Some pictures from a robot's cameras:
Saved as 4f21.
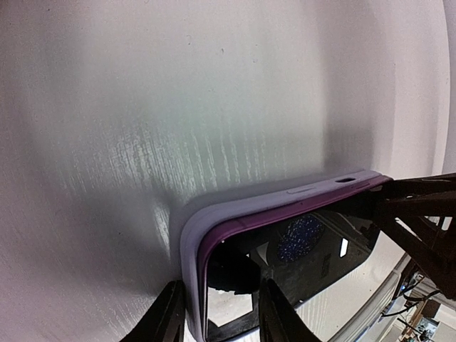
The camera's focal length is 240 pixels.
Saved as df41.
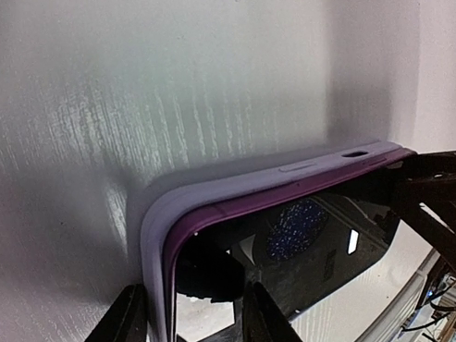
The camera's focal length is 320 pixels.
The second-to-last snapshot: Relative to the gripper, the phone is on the right.
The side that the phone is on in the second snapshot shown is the right.
